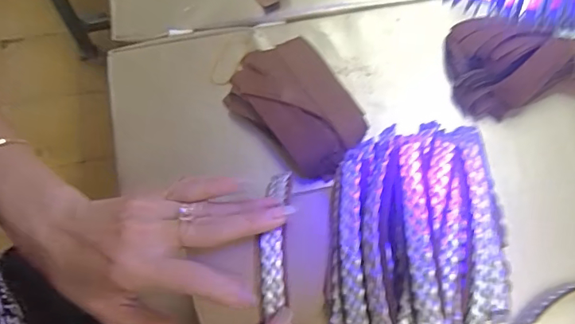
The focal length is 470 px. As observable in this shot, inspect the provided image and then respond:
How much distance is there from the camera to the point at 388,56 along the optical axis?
0.467 m

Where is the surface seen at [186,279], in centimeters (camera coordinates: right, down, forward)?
(-5.5, 6.7, 27.2)

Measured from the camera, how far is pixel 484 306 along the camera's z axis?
0.256m

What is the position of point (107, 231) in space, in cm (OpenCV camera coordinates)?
(-10.1, 4.1, 29.1)

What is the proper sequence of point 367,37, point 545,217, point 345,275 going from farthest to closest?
point 367,37
point 545,217
point 345,275

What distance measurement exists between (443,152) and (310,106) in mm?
169

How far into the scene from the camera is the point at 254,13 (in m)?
0.505

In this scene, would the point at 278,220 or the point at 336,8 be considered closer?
the point at 278,220

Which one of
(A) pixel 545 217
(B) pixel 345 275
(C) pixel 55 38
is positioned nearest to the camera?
(B) pixel 345 275

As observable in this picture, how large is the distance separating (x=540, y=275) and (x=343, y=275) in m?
0.216

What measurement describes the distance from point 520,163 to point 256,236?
0.270m

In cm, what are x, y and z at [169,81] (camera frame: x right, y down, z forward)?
(-10.8, -7.5, 48.2)

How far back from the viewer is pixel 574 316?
0.351 metres

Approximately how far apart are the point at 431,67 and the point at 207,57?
8.59 inches

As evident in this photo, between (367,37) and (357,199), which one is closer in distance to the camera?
(357,199)

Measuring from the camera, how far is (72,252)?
29.8 cm

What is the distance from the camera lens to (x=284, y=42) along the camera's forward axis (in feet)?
1.577

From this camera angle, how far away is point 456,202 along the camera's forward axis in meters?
0.262

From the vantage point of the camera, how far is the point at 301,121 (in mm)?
424

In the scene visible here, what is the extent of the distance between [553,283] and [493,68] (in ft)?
0.659

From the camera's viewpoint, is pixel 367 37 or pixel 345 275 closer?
pixel 345 275

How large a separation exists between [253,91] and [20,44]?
3.673 ft

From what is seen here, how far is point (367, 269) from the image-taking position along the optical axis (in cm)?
25.9
